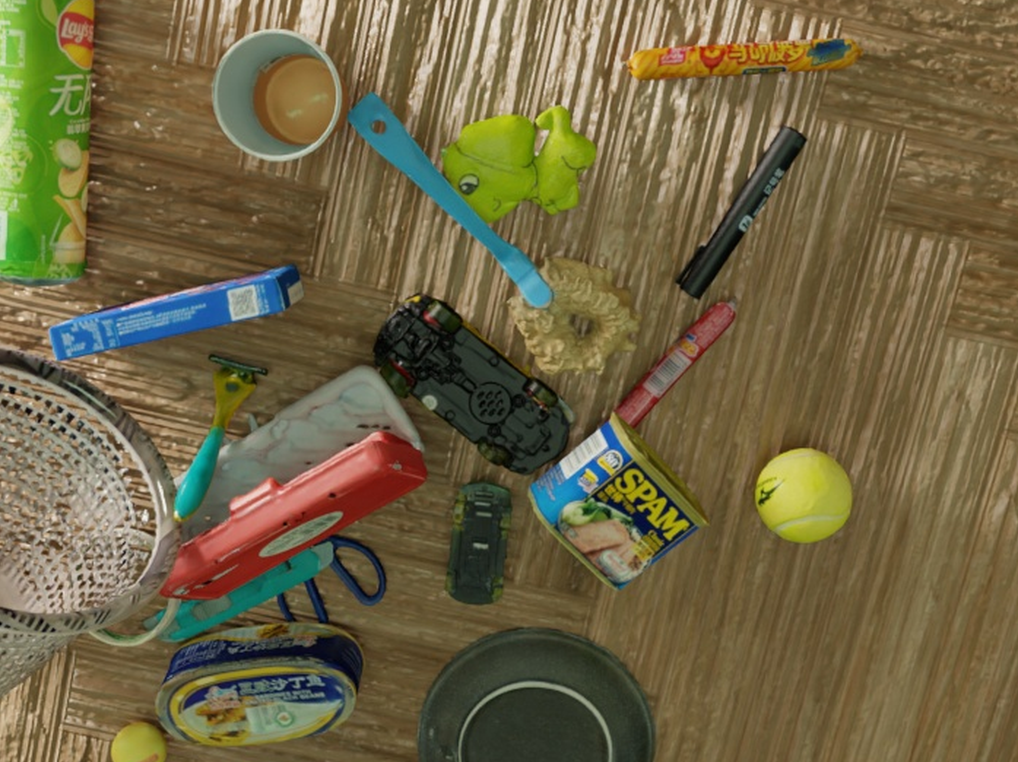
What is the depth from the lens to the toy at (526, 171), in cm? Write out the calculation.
Edge pixels: (445, 176), (596, 149)
Actual size across the view ≈ 10.5 cm
Size in pixels = √((596 - 445)² + (176 - 149)²) = 153 px
Focal length ≈ 1340 px
Distance = focal length × actual size / size in pixels = 1340 × 10.5 / 153 = 92.0 cm
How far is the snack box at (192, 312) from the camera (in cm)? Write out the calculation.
Edge pixels: (51, 344), (301, 285)
Actual size across the view ≈ 17.6 cm
Size in pixels = √((301 - 51)² + (344 - 285)²) = 257 px
Distance = focal length × actual size / size in pixels = 1340 × 17.6 / 257 = 91.8 cm
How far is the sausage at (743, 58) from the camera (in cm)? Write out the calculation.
Edge pixels: (626, 64), (860, 52)
Actual size across the view ≈ 15.8 cm
Size in pixels = √((860 - 626)² + (64 - 52)²) = 234 px
Distance = focal length × actual size / size in pixels = 1340 × 15.8 / 234 = 90.5 cm
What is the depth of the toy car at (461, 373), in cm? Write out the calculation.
Edge pixels: (386, 319), (558, 458)
Actual size across the view ≈ 15.5 cm
Size in pixels = √((558 - 386)² + (458 - 319)²) = 221 px
Distance = focal length × actual size / size in pixels = 1340 × 15.5 / 221 = 94.0 cm
